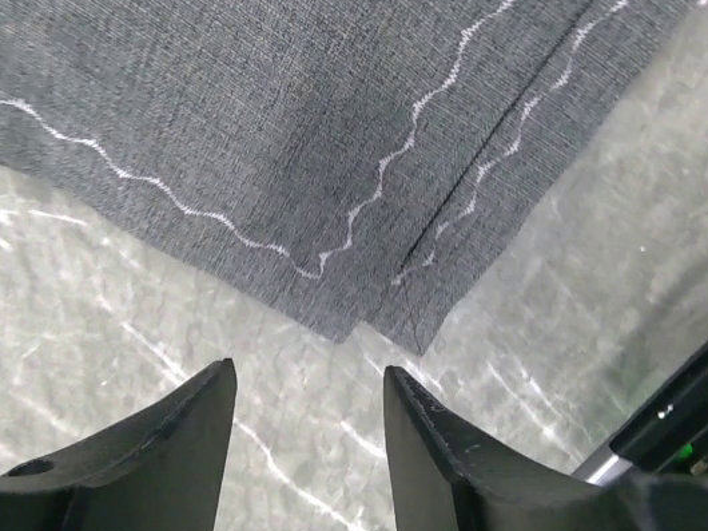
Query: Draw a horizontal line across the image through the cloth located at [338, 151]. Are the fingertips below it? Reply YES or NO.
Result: YES
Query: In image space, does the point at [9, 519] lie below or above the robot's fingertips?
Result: below
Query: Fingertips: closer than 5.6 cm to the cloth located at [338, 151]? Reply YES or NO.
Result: NO
